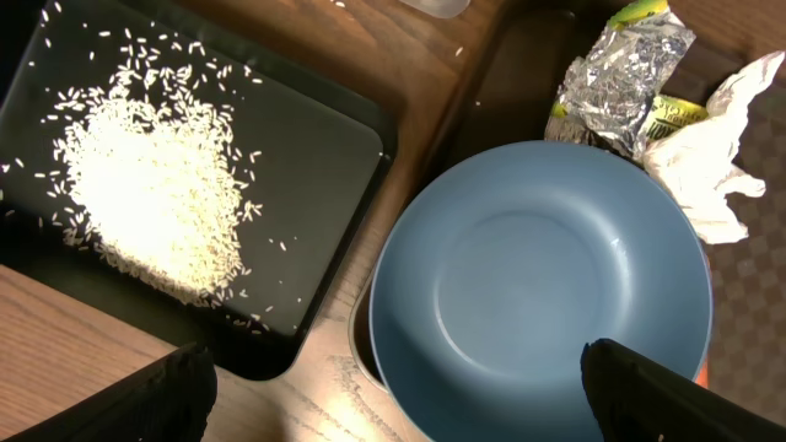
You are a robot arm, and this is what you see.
Q: What direction, left or right, puts the gripper in line with the round dark blue plate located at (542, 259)?
A) left B) right
A: B
Q: What direction, left or right, puts the gripper in line with the white tissue?
A) right B) left
A: A
Q: Still short of the round dark blue plate after the jaws advance 200 mm straight ahead?
A) No B) Yes
A: A
